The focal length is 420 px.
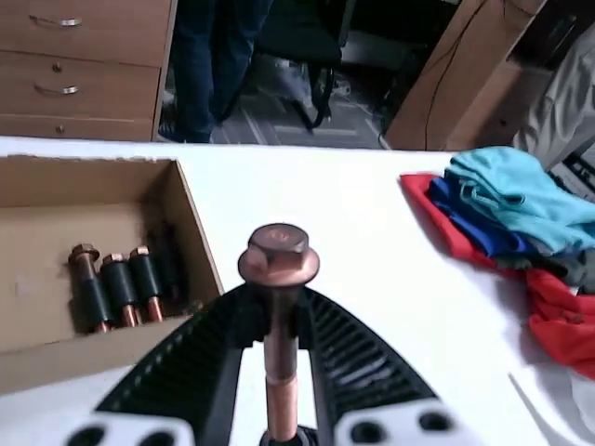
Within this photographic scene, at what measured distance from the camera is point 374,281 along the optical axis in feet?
1.344

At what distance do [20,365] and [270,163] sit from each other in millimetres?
323

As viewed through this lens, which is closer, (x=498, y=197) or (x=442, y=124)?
(x=498, y=197)

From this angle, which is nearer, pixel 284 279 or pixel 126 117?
pixel 284 279

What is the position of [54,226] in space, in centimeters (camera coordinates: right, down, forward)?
(-19.2, 0.2, 33.3)

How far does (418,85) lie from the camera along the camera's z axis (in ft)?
6.618

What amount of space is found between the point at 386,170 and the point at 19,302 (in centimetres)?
42.9

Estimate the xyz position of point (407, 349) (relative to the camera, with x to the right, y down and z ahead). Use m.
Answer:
(0.095, 0.110, 0.364)

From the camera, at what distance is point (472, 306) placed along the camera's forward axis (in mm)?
431

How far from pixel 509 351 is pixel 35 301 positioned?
0.404 m

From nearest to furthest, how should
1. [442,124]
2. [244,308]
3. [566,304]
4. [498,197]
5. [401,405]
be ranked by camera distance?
[401,405] → [244,308] → [566,304] → [498,197] → [442,124]

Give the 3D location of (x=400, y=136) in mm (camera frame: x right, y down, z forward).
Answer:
(529, -450, 2164)

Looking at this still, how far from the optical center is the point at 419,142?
202.8 cm

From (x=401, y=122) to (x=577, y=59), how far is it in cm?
82.3

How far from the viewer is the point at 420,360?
14.22 inches

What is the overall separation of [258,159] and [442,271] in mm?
239

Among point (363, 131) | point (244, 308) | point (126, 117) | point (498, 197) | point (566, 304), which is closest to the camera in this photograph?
point (244, 308)

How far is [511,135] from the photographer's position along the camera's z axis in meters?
2.007

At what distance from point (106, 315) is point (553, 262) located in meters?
0.438

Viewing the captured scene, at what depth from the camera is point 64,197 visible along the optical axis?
0.343 meters

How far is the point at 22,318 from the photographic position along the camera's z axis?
27.7cm

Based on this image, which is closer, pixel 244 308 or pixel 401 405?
pixel 401 405

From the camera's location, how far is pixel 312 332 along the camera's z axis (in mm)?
113
